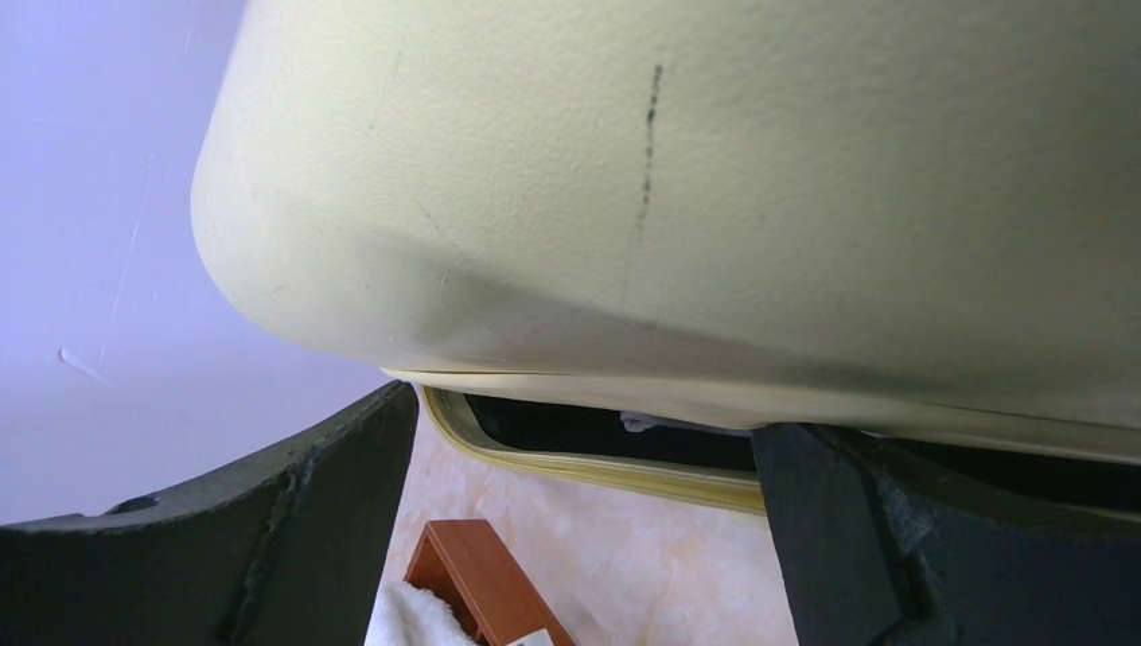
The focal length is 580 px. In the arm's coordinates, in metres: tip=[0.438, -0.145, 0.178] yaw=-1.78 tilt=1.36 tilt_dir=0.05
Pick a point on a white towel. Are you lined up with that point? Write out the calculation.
White towel: at (397, 618)
Spot straight below the gripper: (580, 398)
Offset right in the picture ≈ -0.257 m
Offset up in the picture ≈ -0.078 m
Picture right, in the arm's axes = (cos(yaw), sin(yaw)) = (cos(-1.78), sin(-1.78)) = (-0.208, -0.978)
Picture up, in the arm's axes = (-sin(yaw), cos(yaw)) = (0.978, -0.208)
Move = offset right × picture right + offset up × picture up = -0.257 × (-0.208, -0.978) + (-0.078) × (0.978, -0.208) = (-0.023, 0.268) m
Target = tip + move = (0.438, -0.145) + (-0.023, 0.268) = (0.415, 0.123) m
Length of the move = √((-0.023)² + 0.268²) = 0.269 m
Lined up (within 0.02 m)? 0.269 ≥ 0.02, so no
